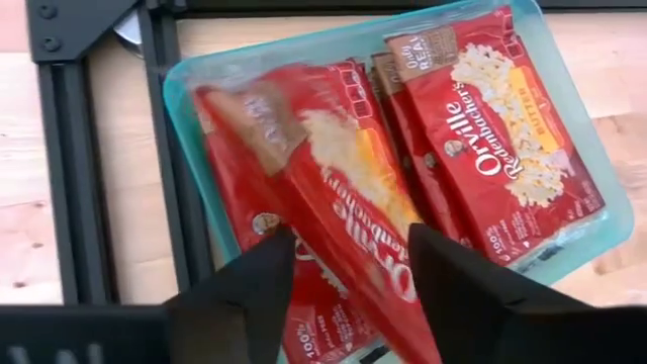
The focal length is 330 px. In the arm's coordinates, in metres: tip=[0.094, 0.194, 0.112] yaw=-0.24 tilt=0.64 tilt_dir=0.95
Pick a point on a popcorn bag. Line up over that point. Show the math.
Popcorn bag: at (334, 191)
Going straight down, the gripper lands at: (320, 248)
Gap right in the image ≈ 0.006 m
Gap up in the image ≈ 0.027 m
Image right, in the arm's axes = (cos(yaw), sin(yaw)) = (cos(-0.24), sin(-0.24)) = (0.971, -0.238)
Image up, in the arm's axes = (-sin(yaw), cos(yaw)) = (0.238, 0.971)
Move = gap right × image right + gap up × image up = 0.006 × (0.971, -0.238) + 0.027 × (0.238, 0.971) = (0.012, 0.025) m
Target = tip + move = (0.094, 0.194) + (0.012, 0.025) = (0.106, 0.219) m
Distance to move = √(0.012² + 0.025²) = 0.028 m
Already lined up (within 0.02 m)? 0.028 ≥ 0.02, so no
